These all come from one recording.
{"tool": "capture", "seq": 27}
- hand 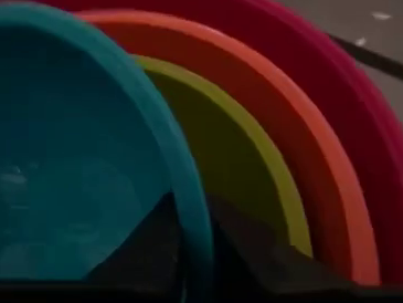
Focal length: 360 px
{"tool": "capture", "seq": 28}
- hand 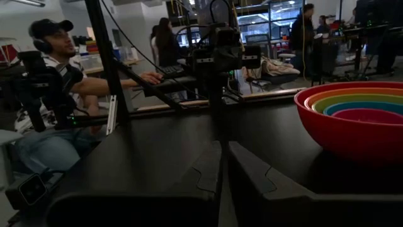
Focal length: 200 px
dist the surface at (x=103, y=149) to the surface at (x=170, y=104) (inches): 11.6
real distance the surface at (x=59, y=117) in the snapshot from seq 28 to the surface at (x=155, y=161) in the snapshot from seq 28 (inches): 20.7
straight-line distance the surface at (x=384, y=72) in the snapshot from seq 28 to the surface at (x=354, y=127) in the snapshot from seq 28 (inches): 166.5
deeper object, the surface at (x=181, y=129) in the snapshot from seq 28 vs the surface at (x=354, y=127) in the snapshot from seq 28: surface at (x=181, y=129) in the snapshot from seq 28
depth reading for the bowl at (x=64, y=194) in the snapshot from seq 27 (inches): 5.3
